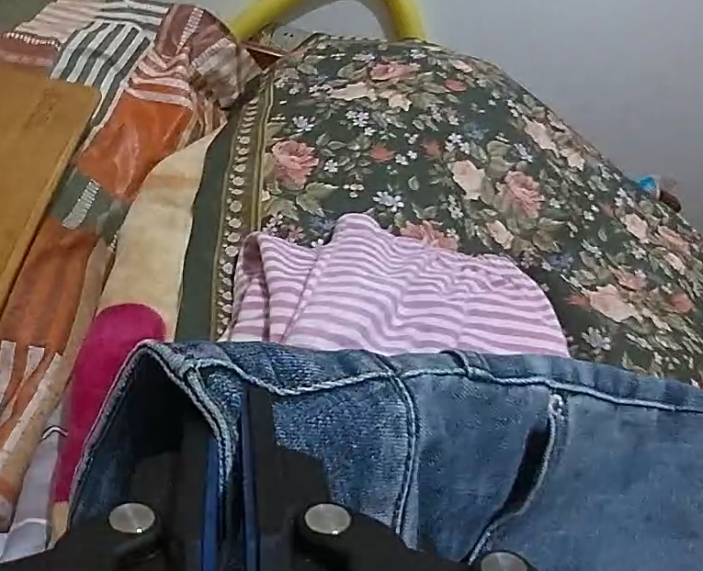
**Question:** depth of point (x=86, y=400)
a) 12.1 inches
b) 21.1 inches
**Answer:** a

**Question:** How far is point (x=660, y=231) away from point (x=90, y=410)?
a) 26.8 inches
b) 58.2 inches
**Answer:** a

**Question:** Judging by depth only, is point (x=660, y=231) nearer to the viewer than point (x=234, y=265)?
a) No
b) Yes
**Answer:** a

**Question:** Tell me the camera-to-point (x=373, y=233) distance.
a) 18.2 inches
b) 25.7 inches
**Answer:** a

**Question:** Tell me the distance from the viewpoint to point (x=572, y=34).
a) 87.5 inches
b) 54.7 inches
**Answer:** b

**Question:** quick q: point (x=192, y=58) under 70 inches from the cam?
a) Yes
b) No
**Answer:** a

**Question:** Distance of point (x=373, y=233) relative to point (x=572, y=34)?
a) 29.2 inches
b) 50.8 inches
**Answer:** b

